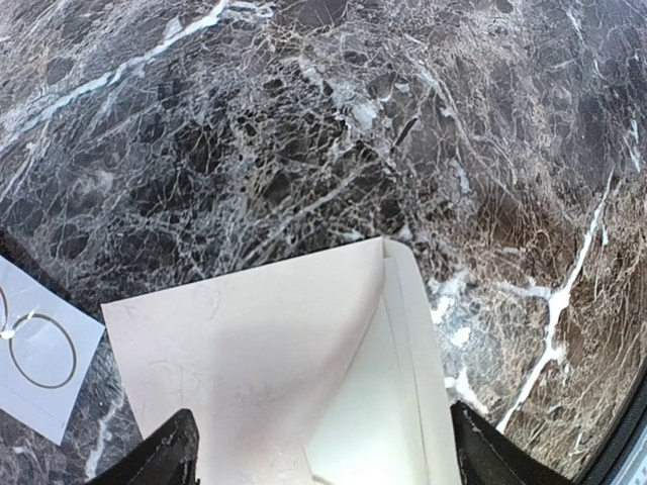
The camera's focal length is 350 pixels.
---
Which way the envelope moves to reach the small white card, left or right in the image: left.
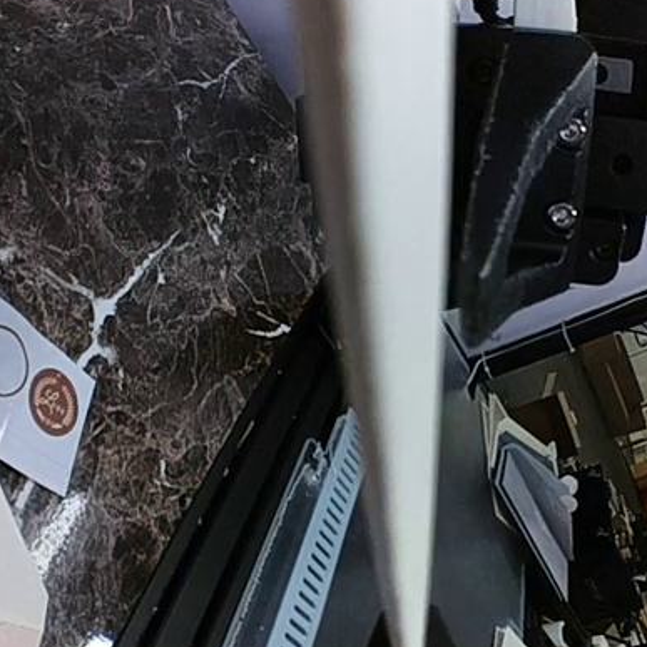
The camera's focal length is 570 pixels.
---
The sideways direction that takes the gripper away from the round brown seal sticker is right.
